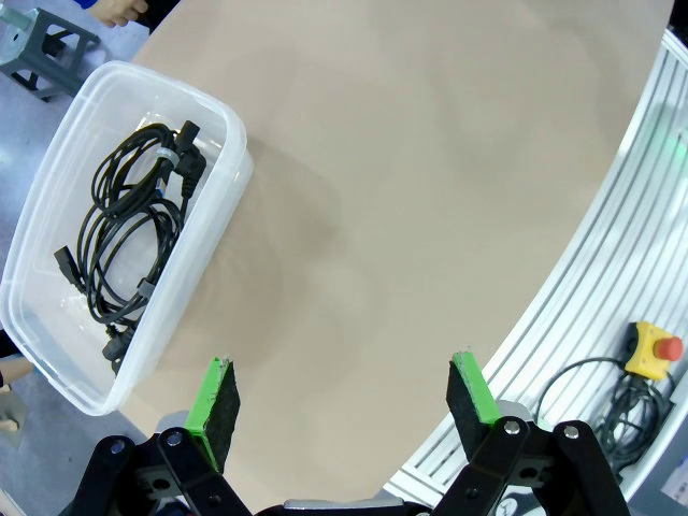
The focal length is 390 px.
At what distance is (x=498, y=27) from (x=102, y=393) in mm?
634

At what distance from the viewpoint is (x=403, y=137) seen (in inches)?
15.96

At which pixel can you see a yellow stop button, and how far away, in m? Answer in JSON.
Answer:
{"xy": [655, 353], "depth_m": 0.449}

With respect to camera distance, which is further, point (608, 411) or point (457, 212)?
point (608, 411)

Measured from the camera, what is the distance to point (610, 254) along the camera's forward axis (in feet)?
1.711

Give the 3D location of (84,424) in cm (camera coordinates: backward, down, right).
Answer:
(-141.0, 73.1, -118.6)

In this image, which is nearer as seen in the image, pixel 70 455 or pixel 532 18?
pixel 532 18

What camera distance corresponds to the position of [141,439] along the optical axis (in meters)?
1.374

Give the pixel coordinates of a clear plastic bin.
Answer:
[231,119]

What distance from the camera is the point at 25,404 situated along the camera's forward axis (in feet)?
4.757

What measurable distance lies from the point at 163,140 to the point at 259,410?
310mm

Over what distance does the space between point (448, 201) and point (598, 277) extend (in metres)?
0.327

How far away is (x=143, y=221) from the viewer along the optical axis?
15.91 inches

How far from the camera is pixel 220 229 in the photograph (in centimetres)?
40.5

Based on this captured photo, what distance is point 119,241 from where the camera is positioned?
40.9 centimetres

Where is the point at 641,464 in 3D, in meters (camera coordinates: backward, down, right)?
(-0.463, 0.345, 0.516)

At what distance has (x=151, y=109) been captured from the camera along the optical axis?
40.4 cm

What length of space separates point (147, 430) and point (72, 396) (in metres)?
0.141
